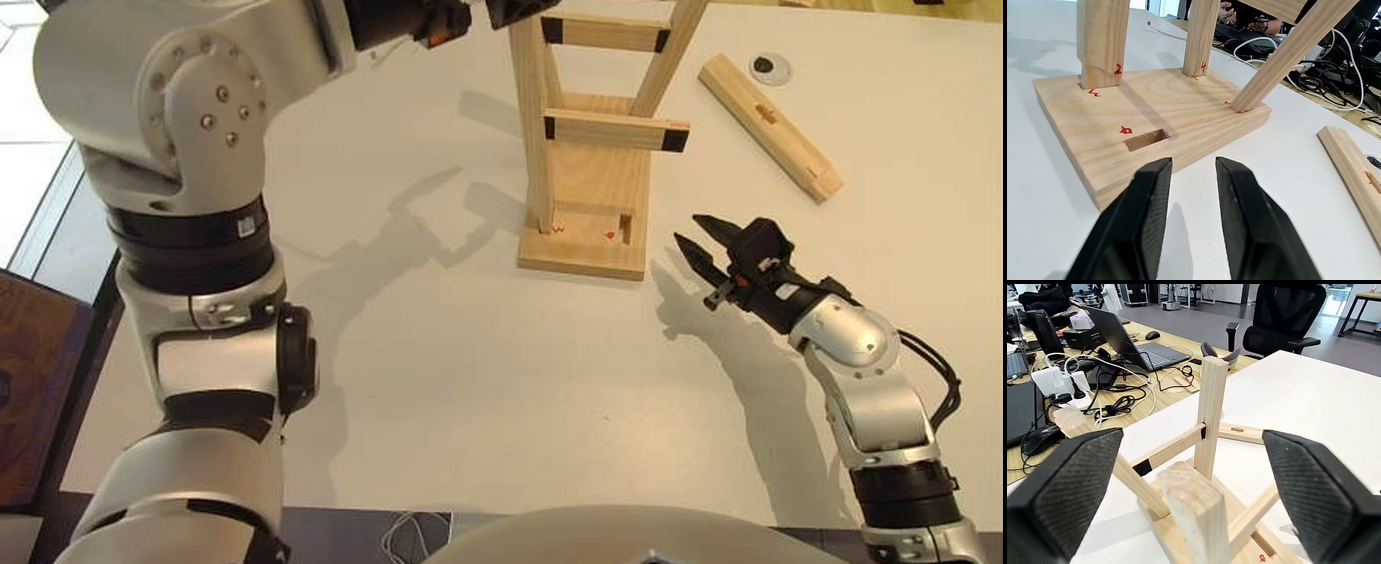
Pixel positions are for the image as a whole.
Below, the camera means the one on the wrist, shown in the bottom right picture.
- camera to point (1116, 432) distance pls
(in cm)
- Around 8.9 centimeters.
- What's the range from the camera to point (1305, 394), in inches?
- Approximately 23.8 inches.
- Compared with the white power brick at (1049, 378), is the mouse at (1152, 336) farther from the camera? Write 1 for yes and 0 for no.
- 1
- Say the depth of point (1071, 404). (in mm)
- 547 millimeters, roughly.
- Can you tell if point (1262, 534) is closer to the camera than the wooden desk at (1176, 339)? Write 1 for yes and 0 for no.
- 1
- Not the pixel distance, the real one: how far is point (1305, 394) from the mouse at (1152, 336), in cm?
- They're about 94.2 centimeters apart.
